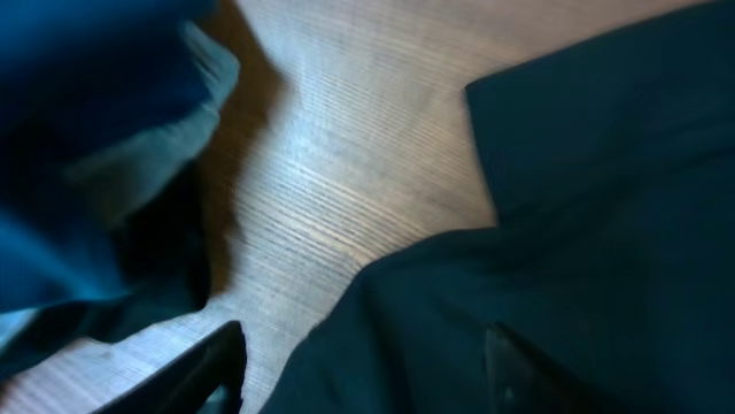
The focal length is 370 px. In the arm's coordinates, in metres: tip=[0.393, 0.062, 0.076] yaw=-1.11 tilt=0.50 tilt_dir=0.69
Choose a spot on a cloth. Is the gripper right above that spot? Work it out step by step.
Cloth: at (598, 270)
Going straight down, the gripper lands at: (389, 282)
Gap right in the picture ≈ 0.098 m
Gap up in the picture ≈ 0.008 m
Picture right, in the arm's axes = (cos(yaw), sin(yaw)) = (cos(-1.11), sin(-1.11)) = (0.445, -0.896)
Picture up, in the arm's axes = (-sin(yaw), cos(yaw)) = (0.896, 0.445)
Move = gap right × picture right + gap up × picture up = 0.098 × (0.445, -0.896) + 0.008 × (0.896, 0.445) = (0.051, -0.084) m
Target = tip + move = (0.393, 0.062) + (0.051, -0.084) = (0.444, -0.022) m
Distance to move = √(0.051² + (-0.084)²) = 0.098 m
Lined up (within 0.02 m)? 0.098 ≥ 0.02, so no
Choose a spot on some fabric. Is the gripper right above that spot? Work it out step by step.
Fabric: at (121, 176)
Going straight down, the gripper lands at: (389, 282)
Gap right in the picture ≈ -0.114 m
Gap up in the picture ≈ 0.049 m
Picture right, in the arm's axes = (cos(yaw), sin(yaw)) = (cos(-1.11), sin(-1.11)) = (0.445, -0.896)
Picture up, in the arm's axes = (-sin(yaw), cos(yaw)) = (0.896, 0.445)
Move = gap right × picture right + gap up × picture up = -0.114 × (0.445, -0.896) + 0.049 × (0.896, 0.445) = (-0.007, 0.124) m
Target = tip + move = (0.393, 0.062) + (-0.007, 0.124) = (0.386, 0.186) m
Distance to move = √((-0.007)² + 0.124²) = 0.124 m
Lined up (within 0.02 m)? 0.124 ≥ 0.02, so no
